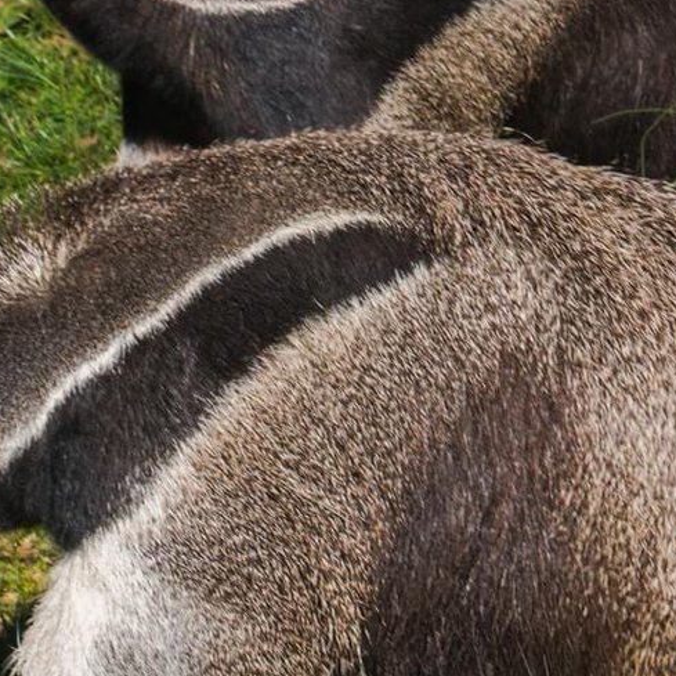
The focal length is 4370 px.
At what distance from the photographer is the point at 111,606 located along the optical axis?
822 centimetres

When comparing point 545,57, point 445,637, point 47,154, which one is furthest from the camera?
point 47,154

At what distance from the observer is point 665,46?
1176cm

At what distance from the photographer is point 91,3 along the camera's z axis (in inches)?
465

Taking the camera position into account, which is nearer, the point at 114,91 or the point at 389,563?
the point at 389,563

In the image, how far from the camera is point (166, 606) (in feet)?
26.9

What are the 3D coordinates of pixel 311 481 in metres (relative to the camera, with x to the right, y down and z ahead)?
(-0.05, 0.27, 8.18)

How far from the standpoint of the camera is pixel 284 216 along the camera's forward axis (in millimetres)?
8356

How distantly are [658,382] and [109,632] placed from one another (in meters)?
1.16

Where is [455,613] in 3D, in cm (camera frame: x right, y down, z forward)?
(22, 51, 807)

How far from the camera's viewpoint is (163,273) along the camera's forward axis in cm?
834

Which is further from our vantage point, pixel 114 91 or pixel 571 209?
pixel 114 91

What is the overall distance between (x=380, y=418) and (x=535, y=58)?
3864 mm

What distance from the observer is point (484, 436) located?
7.98m

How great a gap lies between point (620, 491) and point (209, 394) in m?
0.86

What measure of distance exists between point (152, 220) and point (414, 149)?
0.57m

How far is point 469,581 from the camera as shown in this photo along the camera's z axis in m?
8.03

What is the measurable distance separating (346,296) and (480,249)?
0.27 meters

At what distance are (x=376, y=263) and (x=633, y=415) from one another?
2.07 feet

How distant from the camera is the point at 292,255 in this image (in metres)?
8.25

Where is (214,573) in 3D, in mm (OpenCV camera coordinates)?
(-230, 440, 8186)

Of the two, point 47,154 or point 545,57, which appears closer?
point 545,57

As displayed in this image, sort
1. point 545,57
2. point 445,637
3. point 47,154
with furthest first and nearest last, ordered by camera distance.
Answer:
point 47,154
point 545,57
point 445,637
